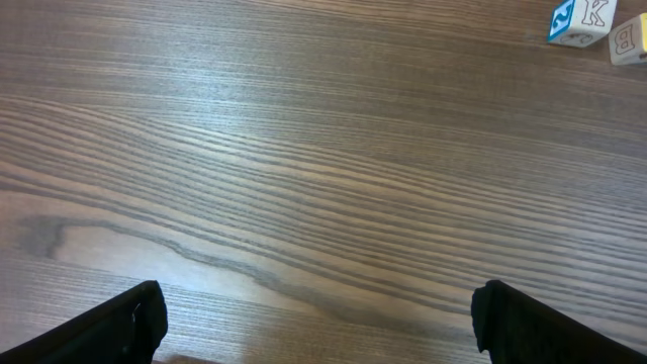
### Where along the depth axis is the point at column 263, row 154, counting from the camera, in millimeters?
300

### how far away is the point at column 163, row 164 from the camera in this shot
Use millimeters.
307

### What's the distance to the point at column 364, row 295 from the camera position, in millimeters?
295

### Q: distance between the point at column 263, row 154 and the point at column 364, row 295, in millimeters?
157

### Need depth of the point at column 387, row 156 from the camera. Use millimeters.
291

### At what distance from the camera does the point at column 437, row 332 appear, in millimeters?
291

### So how far away from us is the point at column 242, row 282 in this picture, in millimeters?
304

### Report the point-to-point distance between the point at column 437, row 332 and the point at column 163, row 164. Use millimeters.
294

